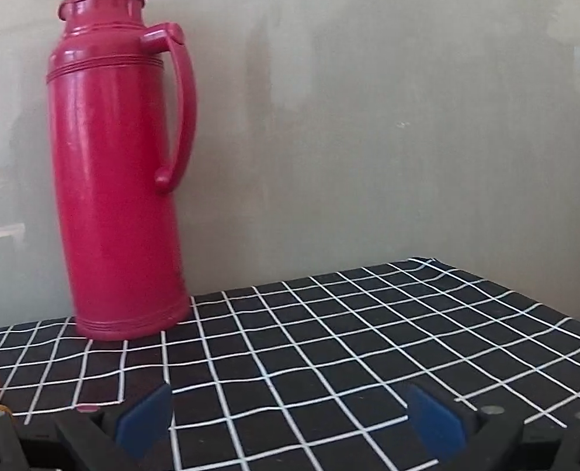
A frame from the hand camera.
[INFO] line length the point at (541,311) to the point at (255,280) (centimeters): 35.2
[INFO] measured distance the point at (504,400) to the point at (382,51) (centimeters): 49.1
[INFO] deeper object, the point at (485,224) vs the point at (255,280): point at (485,224)
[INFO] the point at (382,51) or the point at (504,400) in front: point at (504,400)
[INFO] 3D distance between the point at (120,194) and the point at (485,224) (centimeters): 55.5
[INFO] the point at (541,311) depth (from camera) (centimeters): 39.0
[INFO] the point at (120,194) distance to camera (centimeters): 39.3
